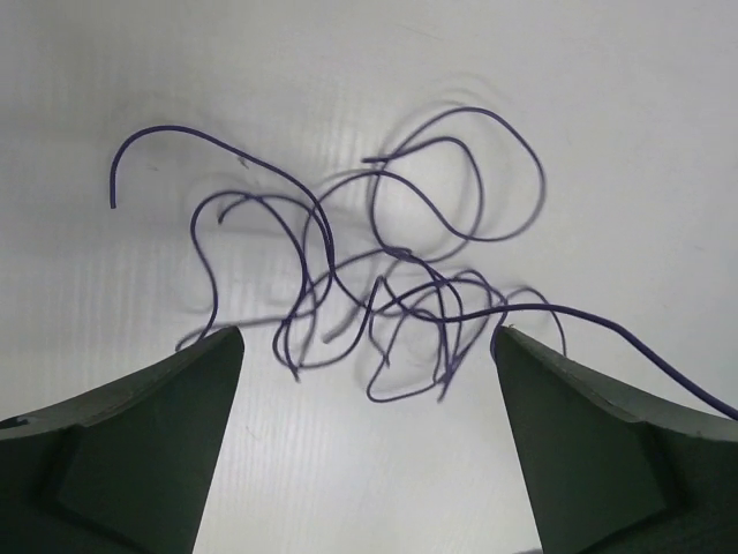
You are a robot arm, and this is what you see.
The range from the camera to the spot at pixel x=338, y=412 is 24.7cm.
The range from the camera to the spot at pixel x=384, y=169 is 20.3cm.
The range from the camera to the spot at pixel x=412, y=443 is 27.5cm.
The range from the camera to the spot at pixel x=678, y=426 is 6.8cm.
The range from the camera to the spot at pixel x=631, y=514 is 7.2cm.
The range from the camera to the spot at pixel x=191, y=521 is 11.0cm.
